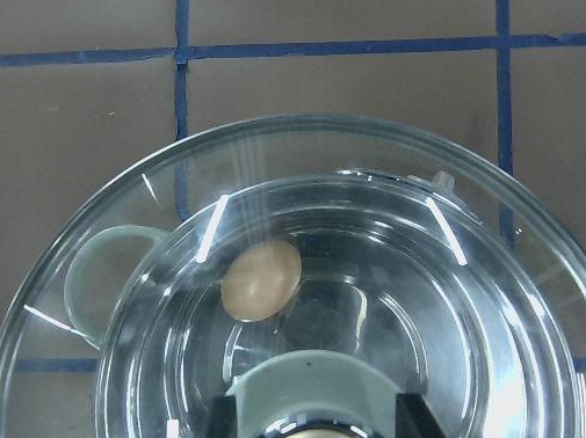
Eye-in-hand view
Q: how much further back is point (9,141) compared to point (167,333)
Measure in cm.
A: Point (9,141) sits deeper in the scene than point (167,333), by 14.2 centimetres.
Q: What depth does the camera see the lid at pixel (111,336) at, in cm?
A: The distance from the camera to the lid at pixel (111,336) is 24.6 centimetres.
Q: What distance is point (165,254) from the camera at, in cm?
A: The z-distance from the camera to point (165,254) is 25.0 centimetres.
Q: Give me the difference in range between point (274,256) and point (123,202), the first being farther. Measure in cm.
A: Along the optical axis, point (274,256) lies beyond point (123,202) by 5.1 centimetres.
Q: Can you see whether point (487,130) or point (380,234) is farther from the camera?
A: Of point (487,130) and point (380,234), the more remote from the camera is point (487,130).
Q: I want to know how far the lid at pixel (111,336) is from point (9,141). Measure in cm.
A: From the lid at pixel (111,336) to point (9,141) it is 24.2 centimetres.
